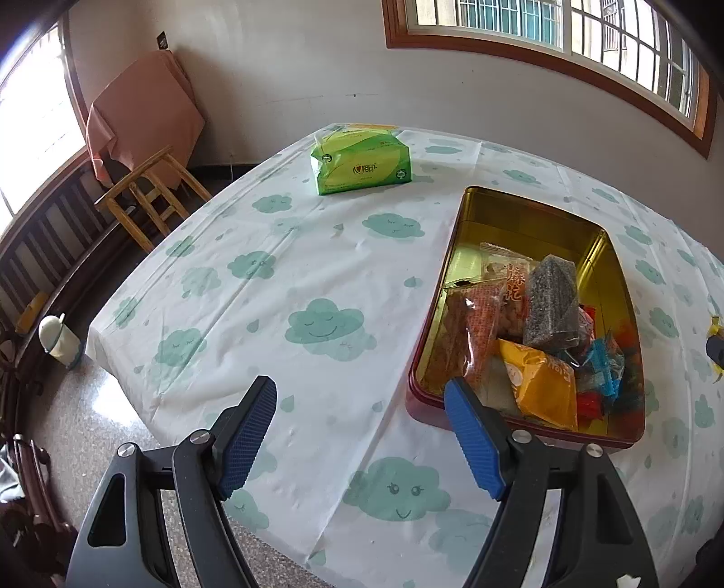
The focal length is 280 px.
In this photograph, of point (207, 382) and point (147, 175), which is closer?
point (207, 382)

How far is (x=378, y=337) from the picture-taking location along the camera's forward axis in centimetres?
22.2

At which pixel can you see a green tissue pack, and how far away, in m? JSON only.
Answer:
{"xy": [359, 160], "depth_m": 0.337}

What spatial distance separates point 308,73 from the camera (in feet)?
3.429

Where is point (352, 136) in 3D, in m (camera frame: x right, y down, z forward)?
(-0.010, -0.239, 0.338)

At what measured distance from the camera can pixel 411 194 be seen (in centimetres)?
34.7

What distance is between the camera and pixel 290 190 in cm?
38.9

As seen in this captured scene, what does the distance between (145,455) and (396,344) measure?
0.185 m

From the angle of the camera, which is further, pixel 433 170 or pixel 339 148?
pixel 433 170

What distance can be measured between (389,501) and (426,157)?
0.482m

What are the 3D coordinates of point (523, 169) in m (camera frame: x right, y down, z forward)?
(0.292, -0.246, 0.391)

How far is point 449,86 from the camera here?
2.794ft

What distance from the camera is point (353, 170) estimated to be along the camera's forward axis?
1.114 ft

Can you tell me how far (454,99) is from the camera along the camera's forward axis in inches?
34.88

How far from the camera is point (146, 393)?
0.664 ft

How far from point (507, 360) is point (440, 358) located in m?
0.044

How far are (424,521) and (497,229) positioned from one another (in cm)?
29.5

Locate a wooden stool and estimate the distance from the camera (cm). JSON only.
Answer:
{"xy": [149, 194], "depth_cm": 76.8}

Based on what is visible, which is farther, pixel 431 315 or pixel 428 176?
pixel 428 176

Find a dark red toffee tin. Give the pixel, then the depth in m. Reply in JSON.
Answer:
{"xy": [428, 409], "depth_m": 0.149}
